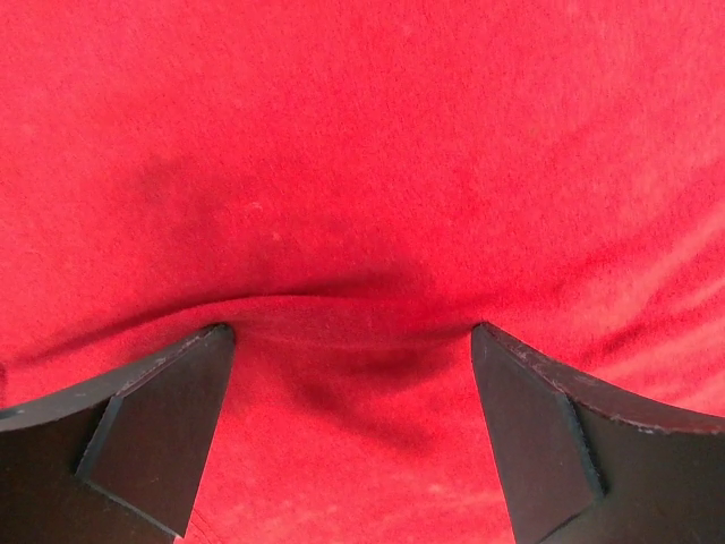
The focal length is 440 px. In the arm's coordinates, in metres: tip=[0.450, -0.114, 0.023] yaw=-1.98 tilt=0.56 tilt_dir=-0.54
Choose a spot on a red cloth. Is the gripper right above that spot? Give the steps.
Red cloth: at (356, 180)
Spot straight below the gripper: (348, 326)
Gap right in the image: about 0.003 m
Gap up in the image: about 0.049 m
Image right, in the arm's axes = (cos(yaw), sin(yaw)) = (cos(-1.98), sin(-1.98)) = (-0.398, -0.917)
Image up, in the arm's axes = (-sin(yaw), cos(yaw)) = (0.917, -0.398)
Move = gap right * image right + gap up * image up = 0.003 * (-0.398, -0.917) + 0.049 * (0.917, -0.398) = (0.044, -0.022) m
New position = tip + move = (0.450, -0.114) + (0.044, -0.022) = (0.494, -0.136) m
Length of the move = sqrt(0.044^2 + (-0.022)^2) = 0.049 m
Lined up (within 0.02 m)? 0.049 >= 0.02, so no
